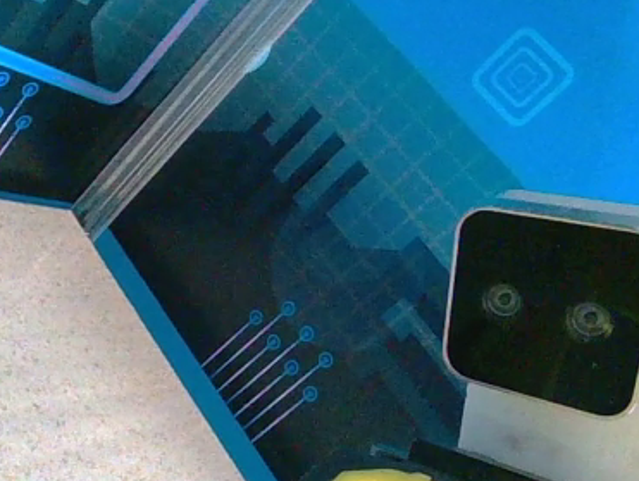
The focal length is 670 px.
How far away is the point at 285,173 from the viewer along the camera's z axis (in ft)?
2.57

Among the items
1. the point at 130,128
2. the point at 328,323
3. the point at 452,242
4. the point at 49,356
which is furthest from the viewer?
the point at 130,128

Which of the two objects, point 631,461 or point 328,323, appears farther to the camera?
point 328,323

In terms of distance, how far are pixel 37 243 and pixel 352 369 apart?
0.37 meters

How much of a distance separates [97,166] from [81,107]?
10.9cm

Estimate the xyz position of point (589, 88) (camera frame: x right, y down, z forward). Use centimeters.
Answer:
(25.3, -14.1, 65.7)

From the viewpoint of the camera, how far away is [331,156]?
0.76 m

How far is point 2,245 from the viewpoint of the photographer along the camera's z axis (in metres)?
0.67

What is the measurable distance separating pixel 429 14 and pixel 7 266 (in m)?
0.50

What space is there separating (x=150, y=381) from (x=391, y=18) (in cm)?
46.5

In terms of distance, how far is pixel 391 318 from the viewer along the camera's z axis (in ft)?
2.36

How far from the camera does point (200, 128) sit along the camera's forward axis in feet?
2.73

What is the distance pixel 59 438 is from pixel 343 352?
317mm

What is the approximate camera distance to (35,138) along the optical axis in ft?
2.38

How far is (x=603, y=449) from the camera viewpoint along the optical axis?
144mm

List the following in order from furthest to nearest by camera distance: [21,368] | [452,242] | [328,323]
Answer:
1. [328,323]
2. [452,242]
3. [21,368]

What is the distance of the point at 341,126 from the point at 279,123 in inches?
3.05

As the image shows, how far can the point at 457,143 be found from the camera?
27.74 inches

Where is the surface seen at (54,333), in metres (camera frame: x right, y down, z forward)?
(-0.257, 0.090, 0.629)

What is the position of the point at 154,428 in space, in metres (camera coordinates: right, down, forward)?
(-0.163, 0.185, 0.642)

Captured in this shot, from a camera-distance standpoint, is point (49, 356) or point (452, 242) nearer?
point (49, 356)

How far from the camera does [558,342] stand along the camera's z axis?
140mm

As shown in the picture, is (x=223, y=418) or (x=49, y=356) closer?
(x=49, y=356)
